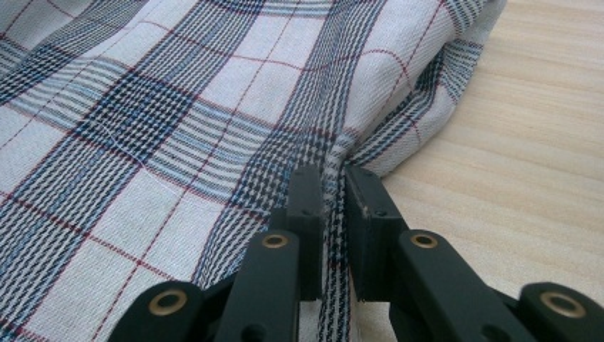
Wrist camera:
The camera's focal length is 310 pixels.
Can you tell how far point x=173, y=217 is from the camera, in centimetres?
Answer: 9.4 centimetres
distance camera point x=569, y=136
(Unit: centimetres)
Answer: 12.4 centimetres
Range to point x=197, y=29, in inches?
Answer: 5.8 inches
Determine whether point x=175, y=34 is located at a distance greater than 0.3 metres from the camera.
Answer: no
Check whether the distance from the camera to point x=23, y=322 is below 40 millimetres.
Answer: no
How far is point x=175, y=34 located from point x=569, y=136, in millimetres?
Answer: 176 millimetres
